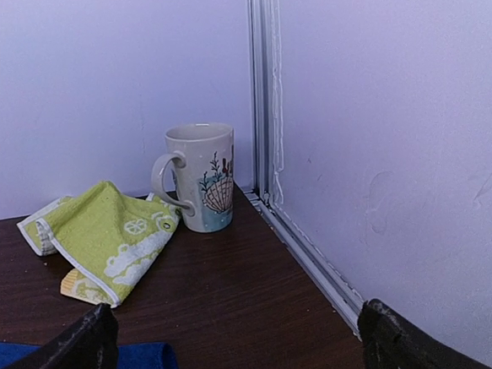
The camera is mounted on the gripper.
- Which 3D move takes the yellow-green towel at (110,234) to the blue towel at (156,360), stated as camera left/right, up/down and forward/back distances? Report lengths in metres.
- Right by 0.089 meters, down by 0.080 meters, back by 0.132 meters.
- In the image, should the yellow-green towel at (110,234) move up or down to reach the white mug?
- Up.
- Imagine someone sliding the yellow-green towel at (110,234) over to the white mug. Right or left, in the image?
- Right.
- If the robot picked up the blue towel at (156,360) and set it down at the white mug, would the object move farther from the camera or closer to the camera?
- Farther.
